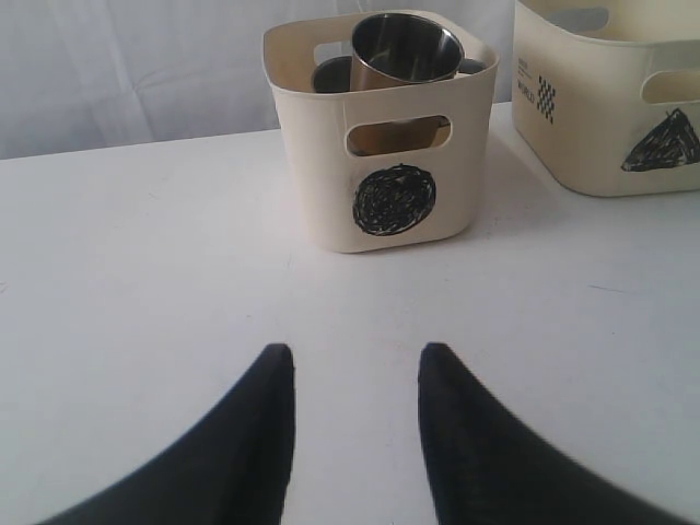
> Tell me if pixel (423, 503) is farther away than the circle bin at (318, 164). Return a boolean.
false
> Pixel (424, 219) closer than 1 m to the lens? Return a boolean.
true
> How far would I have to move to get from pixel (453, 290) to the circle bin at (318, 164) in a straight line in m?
About 0.153 m.
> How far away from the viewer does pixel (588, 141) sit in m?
Looks like 0.522 m.
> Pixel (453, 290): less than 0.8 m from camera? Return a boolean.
true
